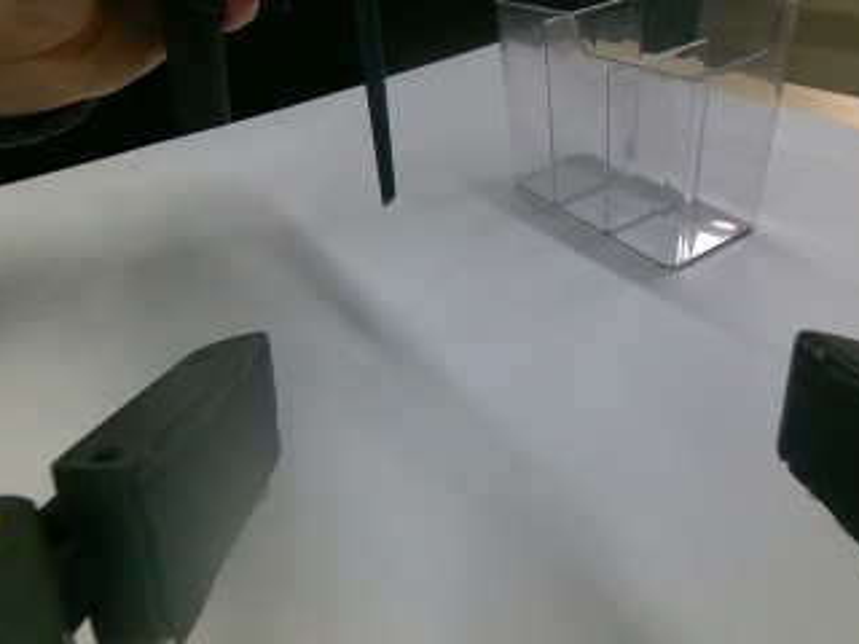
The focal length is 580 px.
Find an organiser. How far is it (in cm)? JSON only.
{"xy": [645, 79], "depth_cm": 22.1}
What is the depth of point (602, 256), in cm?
27.3
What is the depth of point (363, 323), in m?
0.257
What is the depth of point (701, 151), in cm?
22.9
